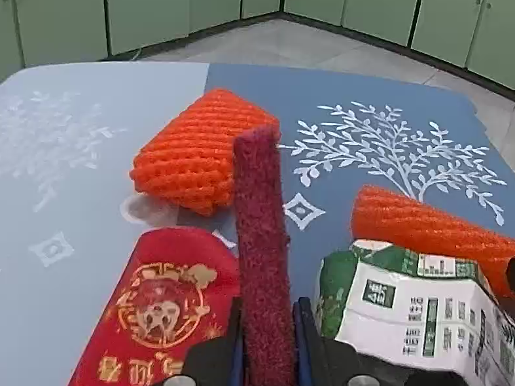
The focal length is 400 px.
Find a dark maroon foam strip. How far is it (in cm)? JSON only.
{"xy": [262, 231], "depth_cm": 9.0}
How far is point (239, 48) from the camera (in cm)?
197.6
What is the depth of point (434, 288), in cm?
16.6
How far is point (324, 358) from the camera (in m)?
0.086
